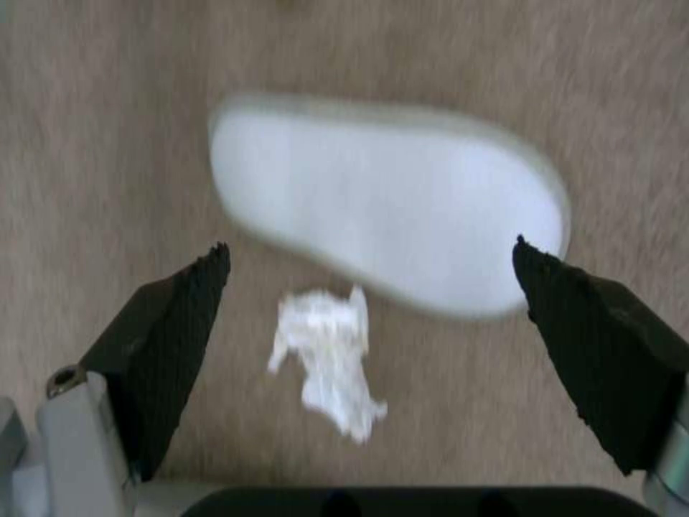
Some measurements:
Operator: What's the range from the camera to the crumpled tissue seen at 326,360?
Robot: 11.2 inches
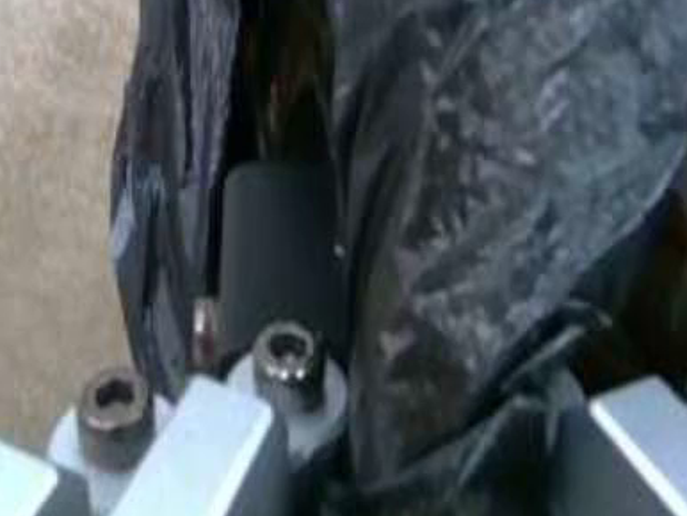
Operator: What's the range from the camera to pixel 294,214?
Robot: 4.8 inches
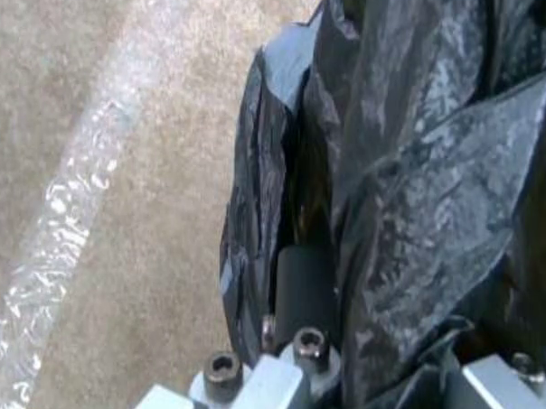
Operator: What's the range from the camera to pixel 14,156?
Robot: 16.0 inches
